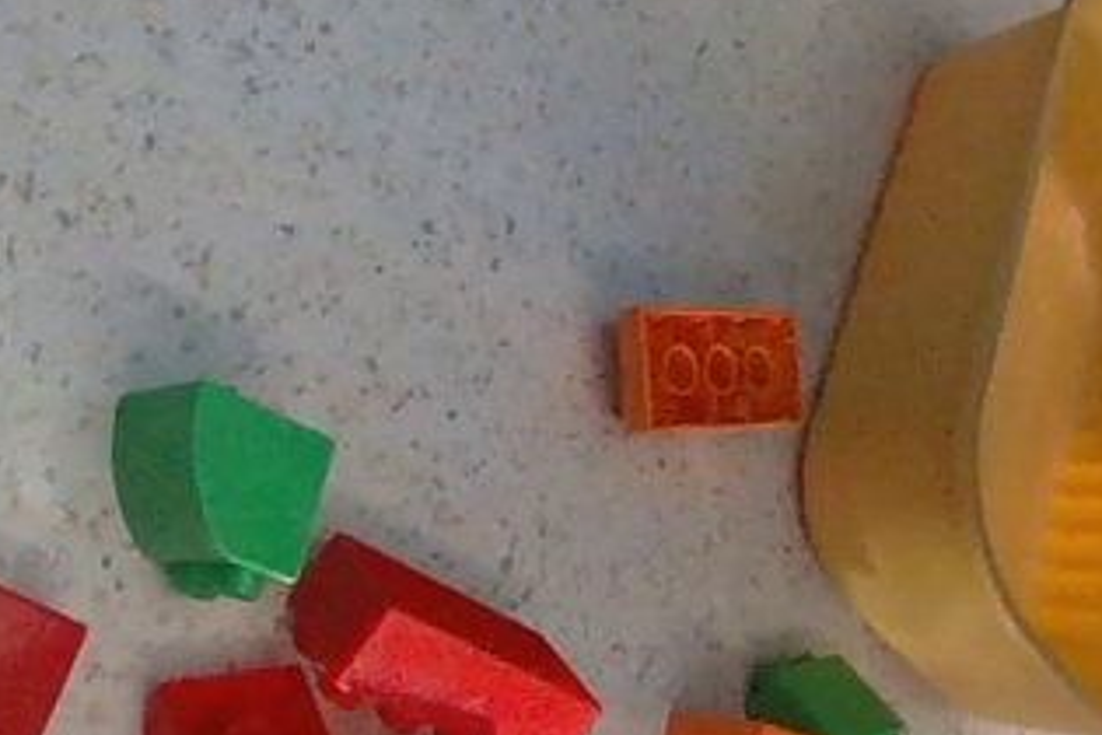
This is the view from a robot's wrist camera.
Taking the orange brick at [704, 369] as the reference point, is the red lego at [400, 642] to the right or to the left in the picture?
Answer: left
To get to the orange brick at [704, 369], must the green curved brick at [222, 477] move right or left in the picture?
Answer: right
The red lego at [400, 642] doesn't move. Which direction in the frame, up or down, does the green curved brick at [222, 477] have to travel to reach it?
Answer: down
